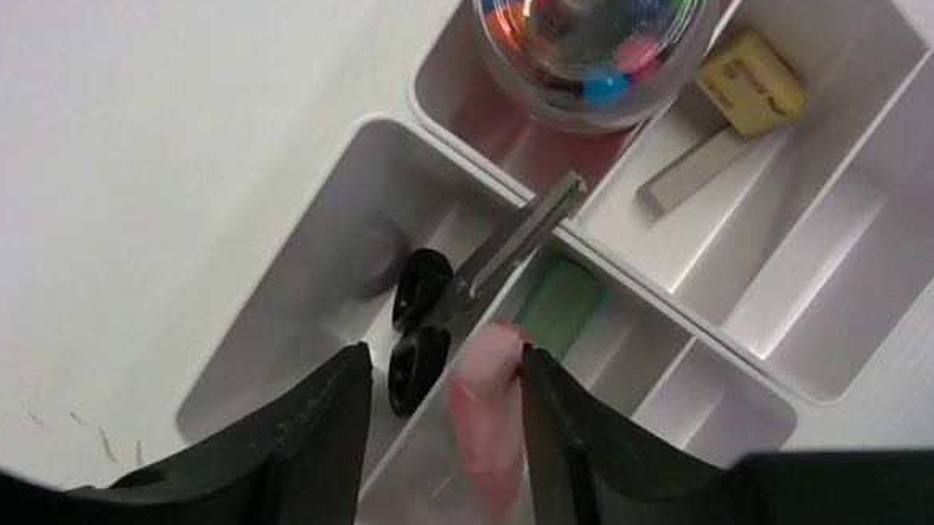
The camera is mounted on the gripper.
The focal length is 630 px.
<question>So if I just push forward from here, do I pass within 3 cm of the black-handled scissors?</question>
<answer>No.</answer>
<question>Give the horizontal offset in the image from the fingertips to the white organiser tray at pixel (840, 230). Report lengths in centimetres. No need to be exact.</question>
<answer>Right by 16 cm.</answer>
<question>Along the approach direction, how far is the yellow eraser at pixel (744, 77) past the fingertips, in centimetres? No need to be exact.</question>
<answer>10 cm.</answer>
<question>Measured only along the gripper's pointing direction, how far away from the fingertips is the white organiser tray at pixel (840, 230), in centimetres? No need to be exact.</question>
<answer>9 cm.</answer>
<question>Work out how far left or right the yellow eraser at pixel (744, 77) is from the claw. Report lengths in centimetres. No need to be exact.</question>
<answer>Right by 10 cm.</answer>
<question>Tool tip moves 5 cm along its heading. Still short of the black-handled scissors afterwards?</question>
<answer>Yes.</answer>
